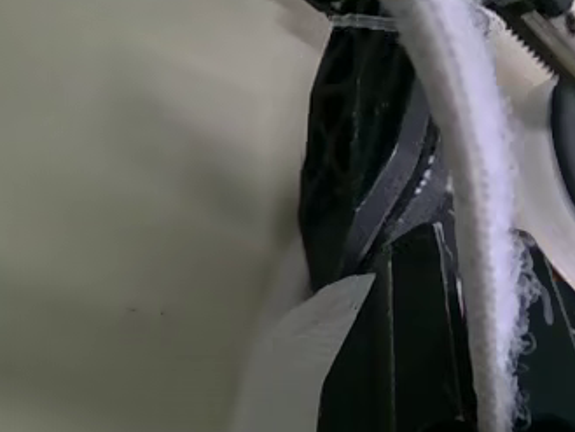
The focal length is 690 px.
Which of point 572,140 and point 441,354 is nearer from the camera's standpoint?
point 441,354

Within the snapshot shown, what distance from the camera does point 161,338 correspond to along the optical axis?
0.14 meters

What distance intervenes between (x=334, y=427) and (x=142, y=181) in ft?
0.33

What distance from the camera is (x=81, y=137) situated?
0.15 metres

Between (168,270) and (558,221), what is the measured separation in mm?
99

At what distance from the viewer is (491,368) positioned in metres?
0.06

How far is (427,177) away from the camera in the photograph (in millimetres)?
113

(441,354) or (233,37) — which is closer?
(441,354)

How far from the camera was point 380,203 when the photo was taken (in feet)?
0.37

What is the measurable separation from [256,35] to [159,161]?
46mm

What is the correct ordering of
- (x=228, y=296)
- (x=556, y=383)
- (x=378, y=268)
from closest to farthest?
(x=556, y=383) < (x=378, y=268) < (x=228, y=296)

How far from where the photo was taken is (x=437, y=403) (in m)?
0.06

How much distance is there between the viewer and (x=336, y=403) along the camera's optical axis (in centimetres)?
6.4

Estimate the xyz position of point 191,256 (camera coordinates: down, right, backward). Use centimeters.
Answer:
(0.9, -2.0, -15.2)

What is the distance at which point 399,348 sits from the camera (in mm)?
66

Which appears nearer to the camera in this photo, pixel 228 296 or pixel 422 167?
pixel 422 167

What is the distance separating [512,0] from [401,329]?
89 mm

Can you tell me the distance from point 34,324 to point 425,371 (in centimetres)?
9.3

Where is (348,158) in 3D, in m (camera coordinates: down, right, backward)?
(-0.010, 0.010, -0.117)

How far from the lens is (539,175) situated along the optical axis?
0.17 meters

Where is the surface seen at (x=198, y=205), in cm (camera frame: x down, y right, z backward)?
(-0.2, -2.0, -15.7)

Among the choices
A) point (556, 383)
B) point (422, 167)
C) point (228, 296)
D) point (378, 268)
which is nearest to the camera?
point (556, 383)

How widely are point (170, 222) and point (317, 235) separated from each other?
0.137 ft
